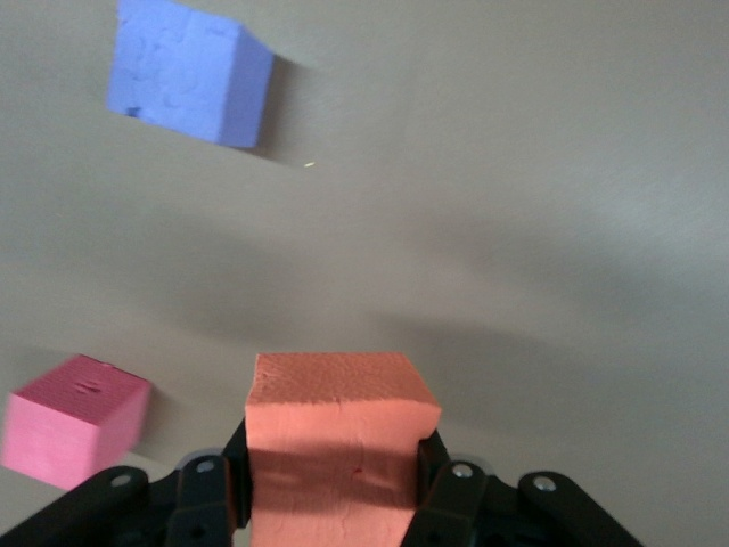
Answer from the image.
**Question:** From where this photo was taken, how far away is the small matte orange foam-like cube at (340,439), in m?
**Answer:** About 0.129 m.

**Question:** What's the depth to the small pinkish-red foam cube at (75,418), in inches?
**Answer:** Somewhere near 11.0 in.

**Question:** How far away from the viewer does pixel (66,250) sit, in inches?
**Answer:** Roughly 12.3 in from the viewpoint.

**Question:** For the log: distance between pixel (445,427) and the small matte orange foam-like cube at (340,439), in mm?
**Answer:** I get 212 mm.

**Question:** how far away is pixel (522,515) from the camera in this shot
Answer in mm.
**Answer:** Looks like 104 mm.

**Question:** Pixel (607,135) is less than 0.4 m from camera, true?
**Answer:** Yes.

